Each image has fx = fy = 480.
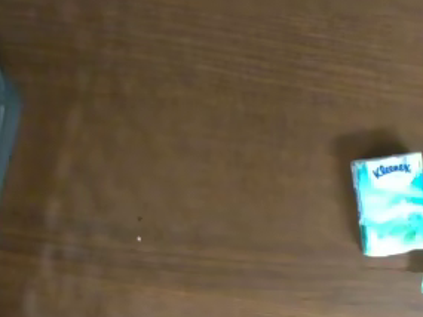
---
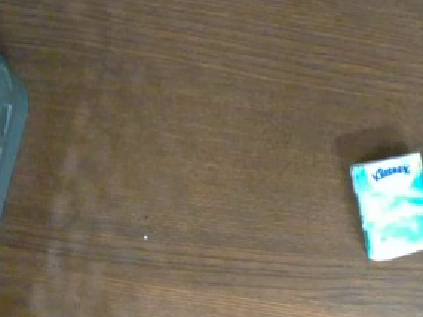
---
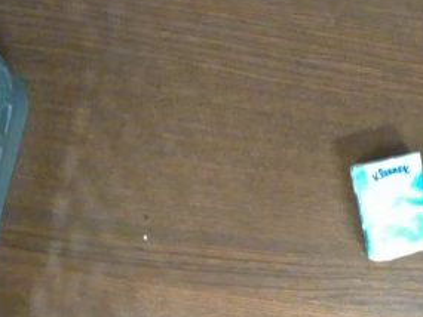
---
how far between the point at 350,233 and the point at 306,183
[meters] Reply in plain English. ~0.055 m
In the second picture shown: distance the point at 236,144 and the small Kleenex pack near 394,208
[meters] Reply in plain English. About 0.134 m, straight-line.
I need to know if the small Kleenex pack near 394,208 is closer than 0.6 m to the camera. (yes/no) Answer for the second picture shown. Yes.
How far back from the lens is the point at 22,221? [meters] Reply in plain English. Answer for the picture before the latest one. The depth is 0.417 m.
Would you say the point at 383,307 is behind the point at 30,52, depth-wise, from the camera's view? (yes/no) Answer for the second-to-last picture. No.
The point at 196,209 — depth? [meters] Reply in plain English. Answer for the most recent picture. It's 0.395 m away.
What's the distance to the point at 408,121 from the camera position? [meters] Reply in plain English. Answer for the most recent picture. Roughly 0.372 m from the viewpoint.
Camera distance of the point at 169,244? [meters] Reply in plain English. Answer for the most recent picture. I'd say 0.397 m.
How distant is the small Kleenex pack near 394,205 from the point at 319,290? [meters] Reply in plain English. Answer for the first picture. Around 0.094 m.
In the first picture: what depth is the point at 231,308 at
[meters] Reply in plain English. Depth: 0.388 m.
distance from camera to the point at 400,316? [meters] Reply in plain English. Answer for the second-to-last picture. Estimated at 0.365 m.
